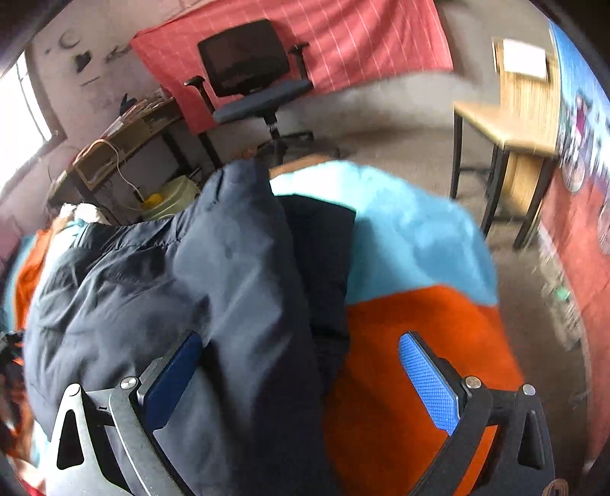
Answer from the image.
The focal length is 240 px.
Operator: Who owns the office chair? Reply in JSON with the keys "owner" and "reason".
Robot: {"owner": null, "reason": "I can't tell who owns the chair from what I can see."}
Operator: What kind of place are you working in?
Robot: I'm in an indoor room with bare, worn walls and a plain floor, with furniture around the edges.
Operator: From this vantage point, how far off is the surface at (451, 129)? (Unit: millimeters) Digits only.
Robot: 1160
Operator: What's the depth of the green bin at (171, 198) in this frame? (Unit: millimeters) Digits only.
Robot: 792
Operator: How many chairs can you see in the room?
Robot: I can see two chairs.
